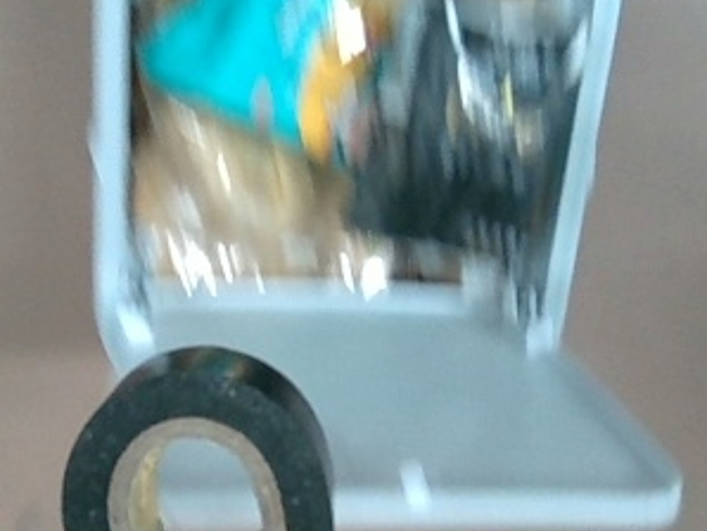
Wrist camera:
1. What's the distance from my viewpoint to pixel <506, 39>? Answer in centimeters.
27.3 cm from the camera.
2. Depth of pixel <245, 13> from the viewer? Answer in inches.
Approximately 10.4 in.
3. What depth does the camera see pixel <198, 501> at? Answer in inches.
I'd say 8.0 in.
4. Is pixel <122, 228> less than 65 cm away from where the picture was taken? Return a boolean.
True
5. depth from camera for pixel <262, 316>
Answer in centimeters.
Looks like 30.9 cm.
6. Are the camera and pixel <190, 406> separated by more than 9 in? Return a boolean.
False
